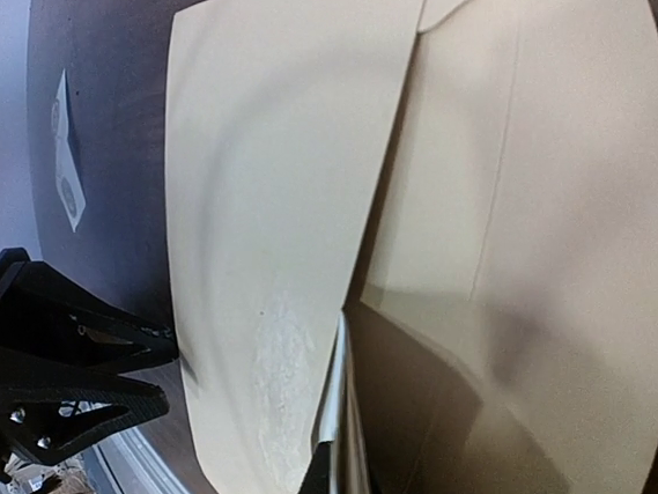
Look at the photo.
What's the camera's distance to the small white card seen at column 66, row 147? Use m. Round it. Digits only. 0.23
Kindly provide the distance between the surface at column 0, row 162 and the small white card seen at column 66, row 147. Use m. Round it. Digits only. 0.39
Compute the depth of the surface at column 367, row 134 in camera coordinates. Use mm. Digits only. 70
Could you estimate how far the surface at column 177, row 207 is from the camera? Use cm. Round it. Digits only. 13
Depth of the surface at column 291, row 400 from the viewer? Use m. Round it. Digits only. 0.10
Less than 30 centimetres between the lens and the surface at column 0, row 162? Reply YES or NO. NO.
